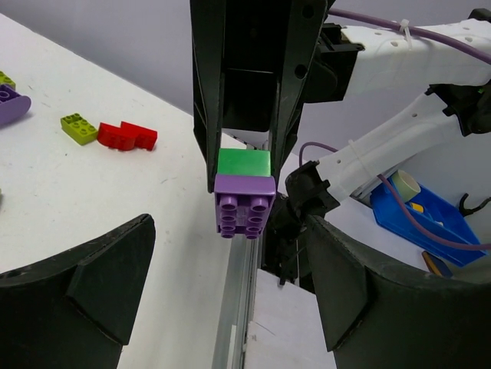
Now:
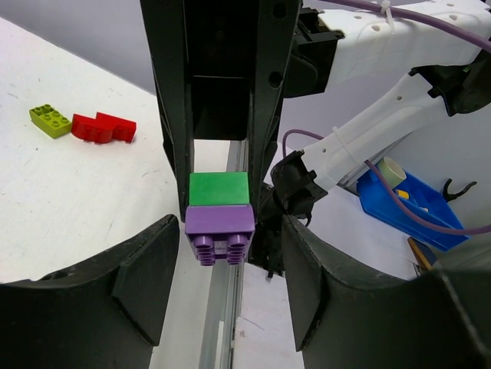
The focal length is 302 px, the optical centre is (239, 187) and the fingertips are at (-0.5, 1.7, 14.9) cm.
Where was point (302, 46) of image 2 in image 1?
[324, 54]
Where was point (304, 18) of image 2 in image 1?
[327, 32]
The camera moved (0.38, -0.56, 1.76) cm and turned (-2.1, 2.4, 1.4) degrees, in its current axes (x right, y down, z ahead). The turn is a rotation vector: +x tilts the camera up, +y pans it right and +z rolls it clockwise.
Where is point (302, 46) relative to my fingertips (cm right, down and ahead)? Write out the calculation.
Match in image 1: (324, 54)
Lens distortion: small
Corrected for the turn = (324, 54) rotated by (2.1, -2.4, -1.4) degrees = (308, 40)
Disparity in x = 308 − 302 = 6 px, too small to triangulate
Estimated depth ≈ 26.2 cm
Right of the camera = (x − centre x) × depth ÷ focal length = (302 − 239) × 26.2 ÷ 302 = 5.5 cm
Down from the camera = (y − centre y) × depth ÷ focal length = (46 − 187) × 26.2 ÷ 302 = -12.2 cm
Offset = (right, down, depth) − fingertips = (5.5, -12.2, 26.2) − (-0.5, 1.7, 14.9) = (6.0, -13.9, 11.3) cm
Would closing now pinch that exact spot? no
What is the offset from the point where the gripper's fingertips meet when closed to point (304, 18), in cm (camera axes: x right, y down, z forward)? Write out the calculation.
Match in image 1: (327, 32)
Lens distortion: small
Corrected for the turn = (327, 32) rotated by (2.1, -2.4, -1.4) degrees = (311, 18)
Disparity in x = 311 − 304 = 7 px, too small to triangulate
Estimated depth ≈ 28.9 cm
Right of the camera = (x − centre x) × depth ÷ focal length = (304 − 239) × 28.9 ÷ 302 = 6.2 cm
Down from the camera = (y − centre y) × depth ÷ focal length = (18 − 187) × 28.9 ÷ 302 = -16.2 cm
Offset = (right, down, depth) − fingertips = (6.2, -16.2, 28.9) − (-0.5, 1.7, 14.9) = (6.7, -17.9, 14.0) cm
Would closing now pinch that exact spot? no
